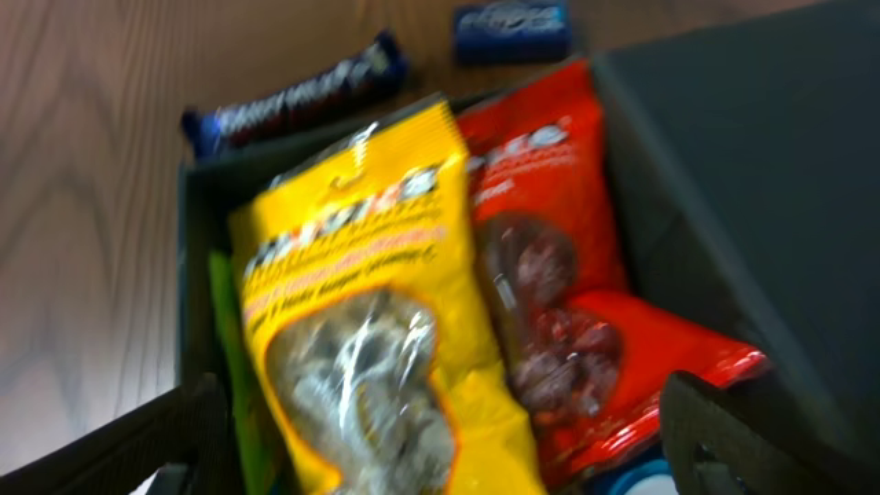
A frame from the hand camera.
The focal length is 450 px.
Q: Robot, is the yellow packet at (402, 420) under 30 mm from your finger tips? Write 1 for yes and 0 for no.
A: 0
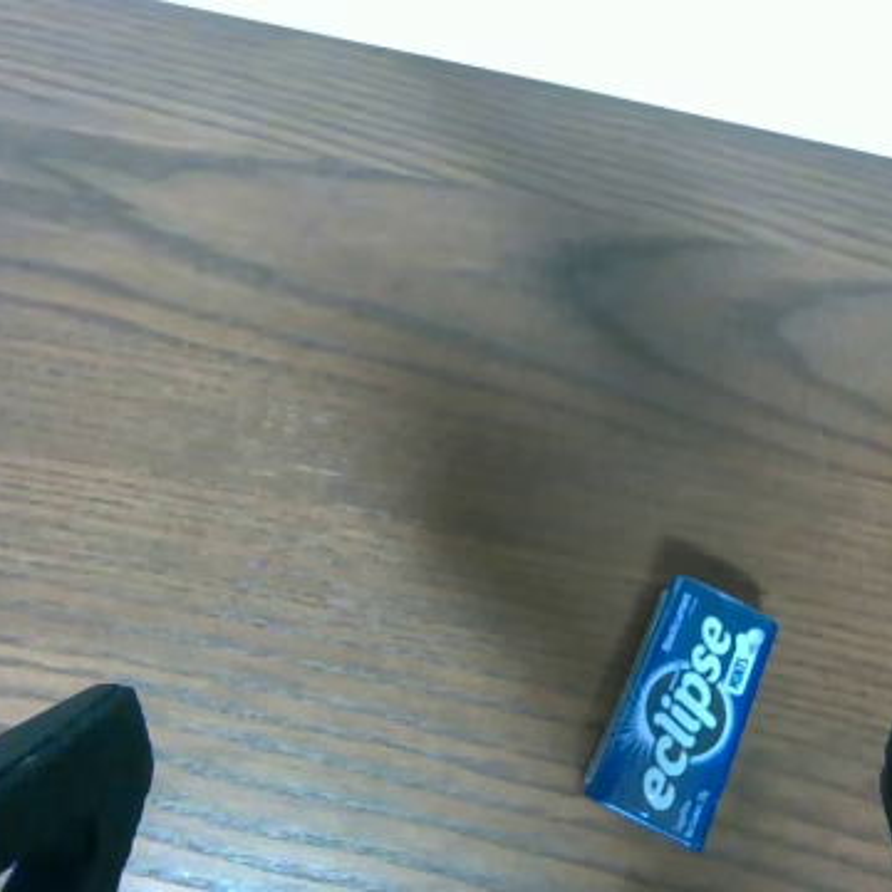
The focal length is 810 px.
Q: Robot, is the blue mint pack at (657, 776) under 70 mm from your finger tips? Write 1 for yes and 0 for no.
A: 0
